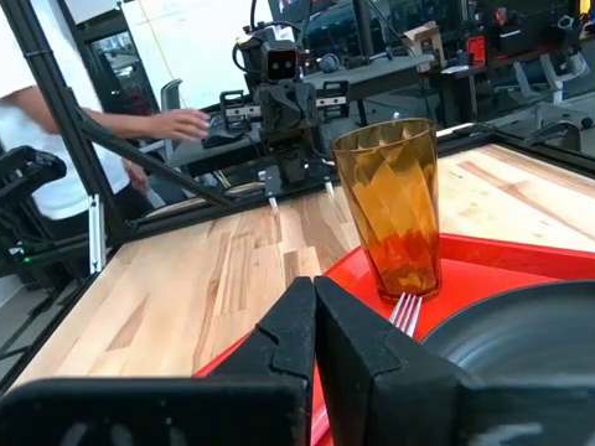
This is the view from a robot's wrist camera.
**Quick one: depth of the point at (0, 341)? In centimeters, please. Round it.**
The point at (0, 341) sits about 244 centimeters away.

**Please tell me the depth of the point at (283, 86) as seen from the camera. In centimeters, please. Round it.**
That's 56 centimeters.

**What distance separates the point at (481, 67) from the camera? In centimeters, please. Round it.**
Roughly 230 centimeters from the viewpoint.

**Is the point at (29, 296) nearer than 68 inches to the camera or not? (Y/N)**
N.

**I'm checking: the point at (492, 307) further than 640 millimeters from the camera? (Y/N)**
N.

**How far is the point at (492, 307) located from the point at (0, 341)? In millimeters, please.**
I'd say 3039 millimeters.

